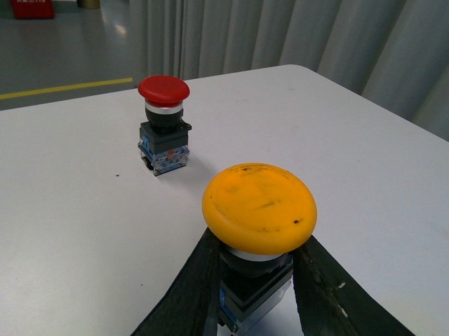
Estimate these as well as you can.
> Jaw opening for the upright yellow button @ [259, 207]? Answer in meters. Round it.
0.04
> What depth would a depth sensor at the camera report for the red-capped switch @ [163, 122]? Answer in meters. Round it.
0.22
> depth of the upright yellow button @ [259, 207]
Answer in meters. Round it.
0.08
